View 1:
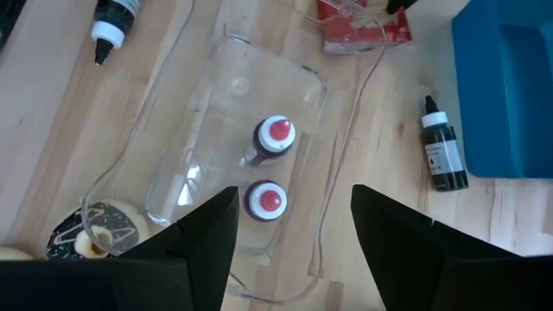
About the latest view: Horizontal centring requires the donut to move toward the right.
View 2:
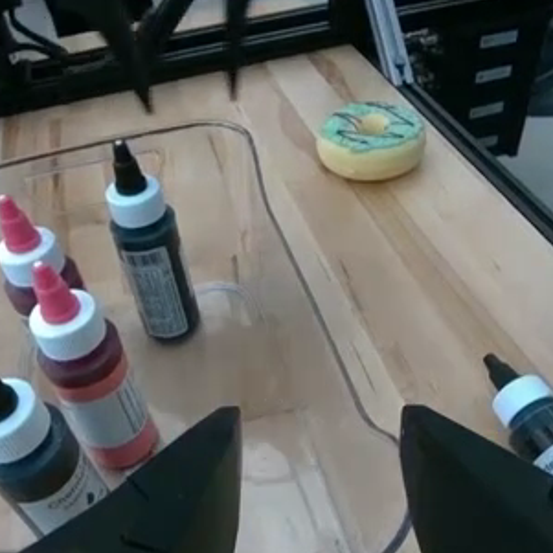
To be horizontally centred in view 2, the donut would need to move left.
